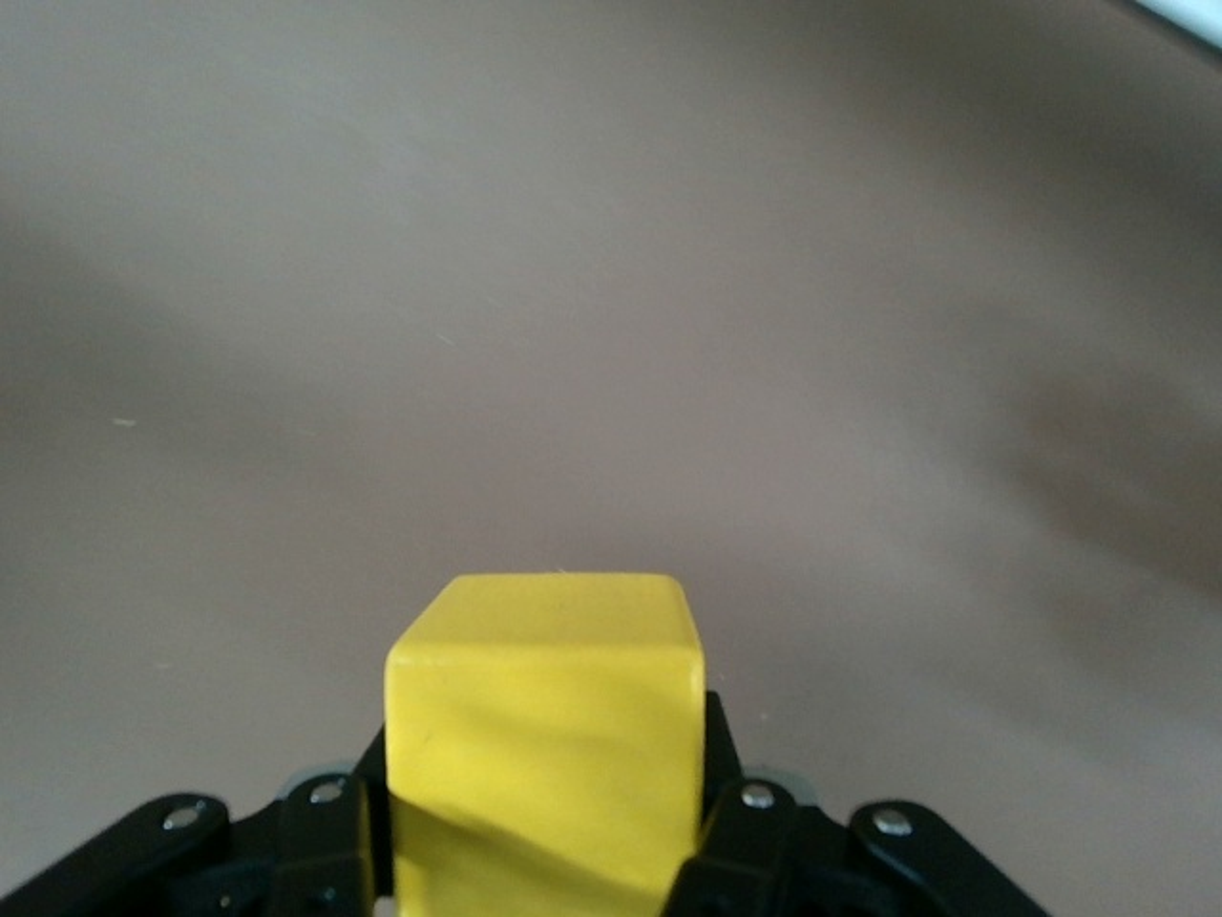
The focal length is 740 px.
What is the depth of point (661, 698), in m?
0.11
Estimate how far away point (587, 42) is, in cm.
39.6
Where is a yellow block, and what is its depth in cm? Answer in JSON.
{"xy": [545, 696], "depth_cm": 11.3}
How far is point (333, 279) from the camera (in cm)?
41.0
